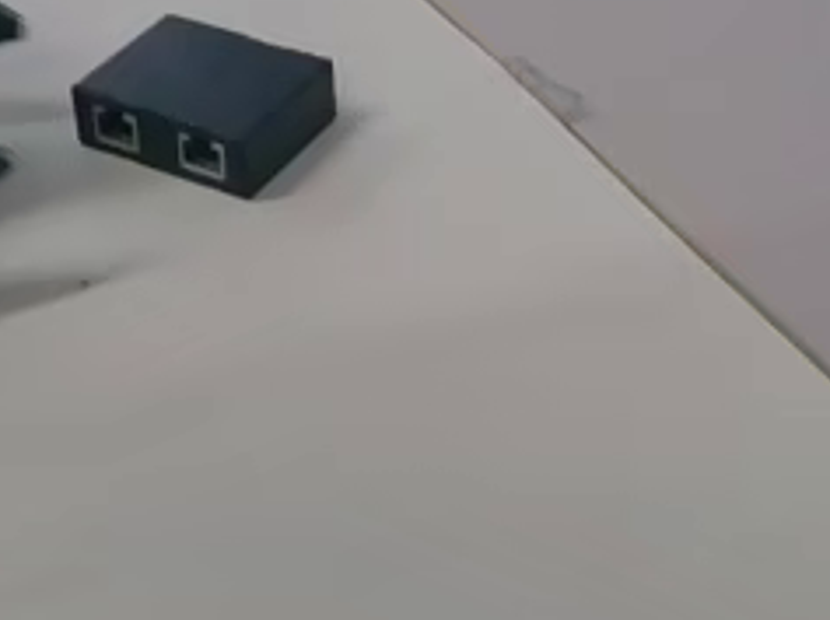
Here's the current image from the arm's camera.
the box - width = 6.0 cm.
the box z-depth = 34.9 cm.
